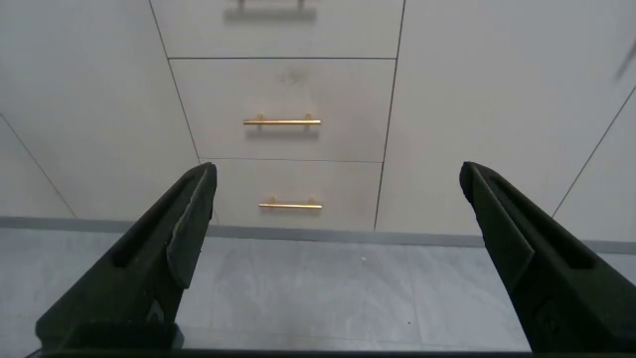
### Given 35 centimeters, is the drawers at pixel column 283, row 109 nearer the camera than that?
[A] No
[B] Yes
[A] No

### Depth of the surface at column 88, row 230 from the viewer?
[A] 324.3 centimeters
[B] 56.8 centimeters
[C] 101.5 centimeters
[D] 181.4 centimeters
[C] 101.5 centimeters

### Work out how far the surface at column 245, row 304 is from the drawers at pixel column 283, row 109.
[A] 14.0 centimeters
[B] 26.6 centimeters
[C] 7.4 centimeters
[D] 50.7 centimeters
[D] 50.7 centimeters

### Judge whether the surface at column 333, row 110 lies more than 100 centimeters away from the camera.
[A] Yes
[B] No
[B] No

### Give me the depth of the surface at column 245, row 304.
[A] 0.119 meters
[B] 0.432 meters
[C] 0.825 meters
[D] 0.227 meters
[C] 0.825 meters

